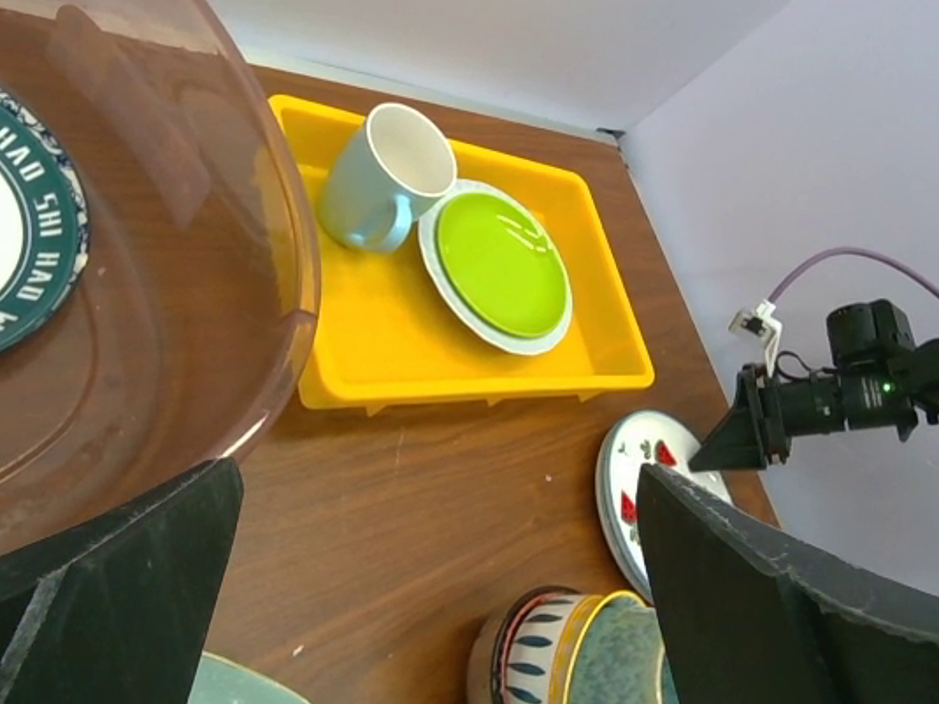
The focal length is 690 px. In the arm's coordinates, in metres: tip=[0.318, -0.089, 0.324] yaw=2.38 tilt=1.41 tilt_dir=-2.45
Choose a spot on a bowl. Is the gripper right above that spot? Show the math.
Bowl: at (171, 359)
Going straight down, the gripper lands at: (111, 643)
Gap right in the picture ≈ -0.006 m, after correcting for the viewing angle (in raw pixels, the point is right of the landing spot)
Gap up in the picture ≈ 0.173 m
Picture right, in the arm's axes = (cos(yaw), sin(yaw)) = (cos(2.38), sin(2.38)) = (-0.724, 0.690)
Picture up, in the arm's axes = (-sin(yaw), cos(yaw)) = (-0.690, -0.724)
Move = gap right * picture right + gap up * picture up = -0.006 * (-0.724, 0.690) + 0.173 * (-0.690, -0.724) = (-0.115, -0.129) m
Goal = tip + move = (0.318, -0.089) + (-0.115, -0.129) = (0.203, -0.218) m
Distance to move = sqrt((-0.115)^2 + (-0.129)^2) = 0.173 m
Lined up (within 0.02 m)? 0.173 >= 0.02, so no
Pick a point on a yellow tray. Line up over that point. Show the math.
Yellow tray: at (388, 346)
Going straight down, the gripper lands at: (111, 643)
Gap right in the picture ≈ 0.153 m
Gap up in the picture ≈ 0.241 m
Picture right, in the arm's axes = (cos(yaw), sin(yaw)) = (cos(2.38), sin(2.38)) = (-0.724, 0.690)
Picture up, in the arm's axes = (-sin(yaw), cos(yaw)) = (-0.690, -0.724)
Move = gap right * picture right + gap up * picture up = 0.153 * (-0.724, 0.690) + 0.241 * (-0.690, -0.724) = (-0.277, -0.069) m
Goal = tip + move = (0.318, -0.089) + (-0.277, -0.069) = (0.041, -0.158) m
Distance to move = sqrt((-0.277)^2 + (-0.069)^2) = 0.285 m
Lined up before the move (within 0.02 m)? 0.285 >= 0.02, so no
